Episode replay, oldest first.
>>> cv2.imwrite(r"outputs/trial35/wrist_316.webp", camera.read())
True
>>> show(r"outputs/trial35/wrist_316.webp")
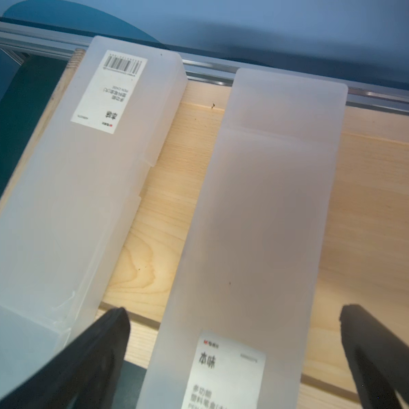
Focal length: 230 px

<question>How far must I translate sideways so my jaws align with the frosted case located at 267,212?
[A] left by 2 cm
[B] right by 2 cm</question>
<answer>B</answer>
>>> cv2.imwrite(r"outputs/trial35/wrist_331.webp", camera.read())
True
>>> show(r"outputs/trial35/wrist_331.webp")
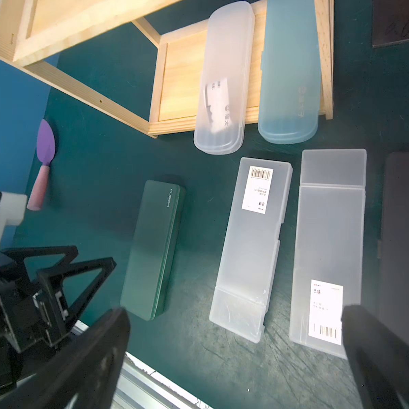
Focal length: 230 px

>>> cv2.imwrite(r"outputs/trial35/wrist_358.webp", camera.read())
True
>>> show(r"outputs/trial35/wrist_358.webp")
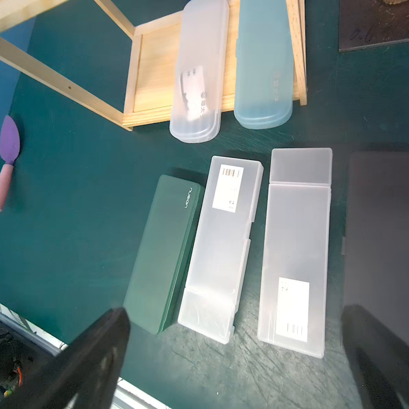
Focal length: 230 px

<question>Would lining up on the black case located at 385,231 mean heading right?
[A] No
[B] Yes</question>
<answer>B</answer>
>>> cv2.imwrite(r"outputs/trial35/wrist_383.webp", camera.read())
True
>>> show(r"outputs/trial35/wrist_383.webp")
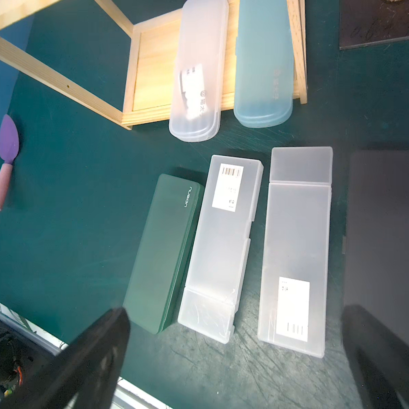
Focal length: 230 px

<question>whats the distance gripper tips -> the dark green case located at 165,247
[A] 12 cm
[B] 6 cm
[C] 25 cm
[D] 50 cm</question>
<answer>C</answer>
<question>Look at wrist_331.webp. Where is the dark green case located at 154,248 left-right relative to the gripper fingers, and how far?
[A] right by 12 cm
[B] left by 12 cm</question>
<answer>B</answer>
